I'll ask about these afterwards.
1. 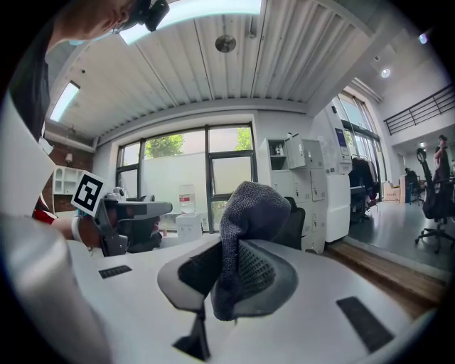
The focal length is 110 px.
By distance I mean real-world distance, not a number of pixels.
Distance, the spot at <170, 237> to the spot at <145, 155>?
Approximately 2.05 metres
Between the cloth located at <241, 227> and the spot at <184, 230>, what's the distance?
Approximately 1.67 metres
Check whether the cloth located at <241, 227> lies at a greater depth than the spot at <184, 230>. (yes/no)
No
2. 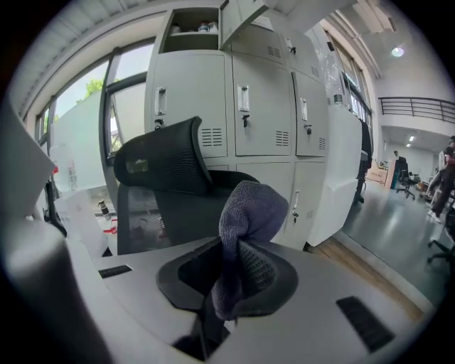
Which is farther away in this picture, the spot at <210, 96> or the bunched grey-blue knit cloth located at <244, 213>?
The spot at <210, 96>
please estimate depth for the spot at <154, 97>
Approximately 0.28 metres
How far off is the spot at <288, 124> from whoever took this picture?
Approximately 0.42 metres
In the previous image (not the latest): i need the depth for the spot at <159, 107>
Approximately 1.76 metres
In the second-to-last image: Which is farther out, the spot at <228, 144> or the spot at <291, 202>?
The spot at <228, 144>
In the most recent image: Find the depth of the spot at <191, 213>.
Approximately 0.24 metres
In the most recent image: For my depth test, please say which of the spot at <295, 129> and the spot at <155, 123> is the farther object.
The spot at <295, 129>
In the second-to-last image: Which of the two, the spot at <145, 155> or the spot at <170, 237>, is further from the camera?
The spot at <145, 155>
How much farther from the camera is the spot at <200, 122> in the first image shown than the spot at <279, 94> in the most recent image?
1.71 metres
